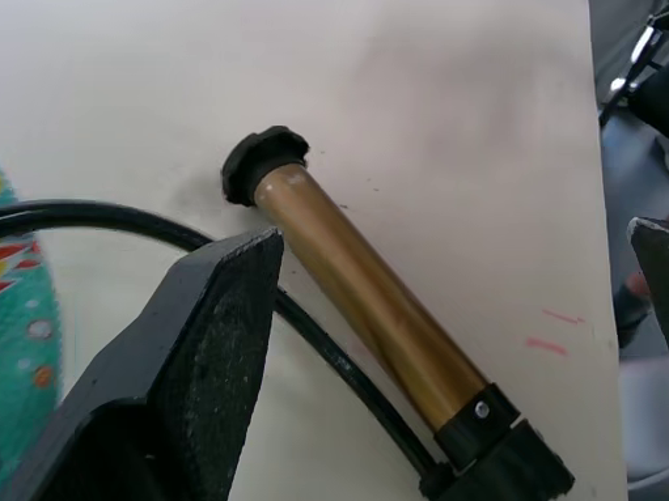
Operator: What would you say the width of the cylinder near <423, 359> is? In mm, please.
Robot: 27 mm.
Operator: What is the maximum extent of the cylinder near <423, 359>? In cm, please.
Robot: 13.1 cm.
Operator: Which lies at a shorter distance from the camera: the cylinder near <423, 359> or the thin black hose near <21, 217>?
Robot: The thin black hose.
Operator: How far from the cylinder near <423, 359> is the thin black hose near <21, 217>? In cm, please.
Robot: 13.5 cm.
